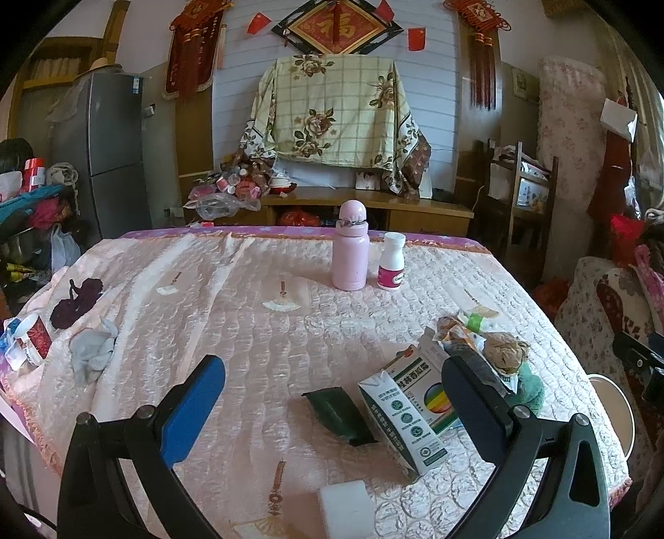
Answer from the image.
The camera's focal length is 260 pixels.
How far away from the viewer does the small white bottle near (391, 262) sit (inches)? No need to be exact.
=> 18
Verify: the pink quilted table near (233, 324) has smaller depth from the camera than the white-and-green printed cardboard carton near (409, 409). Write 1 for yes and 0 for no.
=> 0
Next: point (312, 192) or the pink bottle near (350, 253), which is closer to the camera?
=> pink bottle near (350, 253)
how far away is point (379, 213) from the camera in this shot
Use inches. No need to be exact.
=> 58
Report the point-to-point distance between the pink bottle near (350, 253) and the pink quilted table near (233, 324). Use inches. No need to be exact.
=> 9
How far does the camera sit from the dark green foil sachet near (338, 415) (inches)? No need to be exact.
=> 9
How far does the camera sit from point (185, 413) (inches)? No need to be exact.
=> 3
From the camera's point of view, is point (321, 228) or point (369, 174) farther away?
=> point (369, 174)
